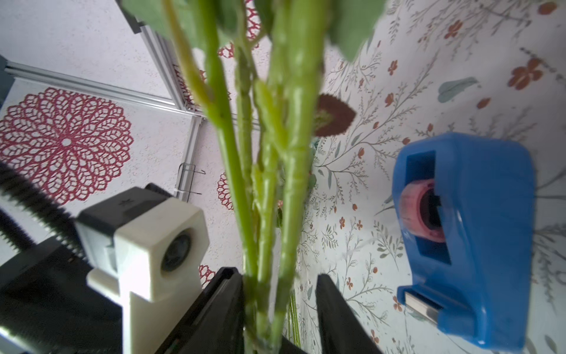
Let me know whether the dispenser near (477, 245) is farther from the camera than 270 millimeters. no
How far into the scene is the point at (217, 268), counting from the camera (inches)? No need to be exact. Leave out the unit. 27
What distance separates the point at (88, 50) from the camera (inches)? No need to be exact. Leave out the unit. 21
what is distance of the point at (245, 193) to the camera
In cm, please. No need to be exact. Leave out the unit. 7
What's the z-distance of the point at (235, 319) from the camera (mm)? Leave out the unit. 78
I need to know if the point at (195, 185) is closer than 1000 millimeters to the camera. yes
